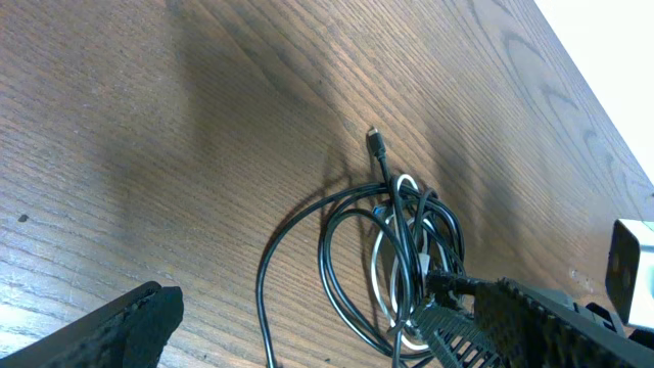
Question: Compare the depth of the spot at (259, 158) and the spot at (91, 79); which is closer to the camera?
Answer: spot at (91, 79)

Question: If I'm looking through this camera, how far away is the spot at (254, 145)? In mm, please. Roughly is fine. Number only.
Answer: 218

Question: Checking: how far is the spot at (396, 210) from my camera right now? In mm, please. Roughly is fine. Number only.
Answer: 244

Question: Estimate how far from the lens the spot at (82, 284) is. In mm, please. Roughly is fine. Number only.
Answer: 164

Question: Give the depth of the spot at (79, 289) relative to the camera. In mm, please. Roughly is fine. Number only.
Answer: 163

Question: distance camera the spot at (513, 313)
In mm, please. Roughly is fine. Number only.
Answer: 85

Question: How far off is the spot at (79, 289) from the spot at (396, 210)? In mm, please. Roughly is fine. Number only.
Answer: 195

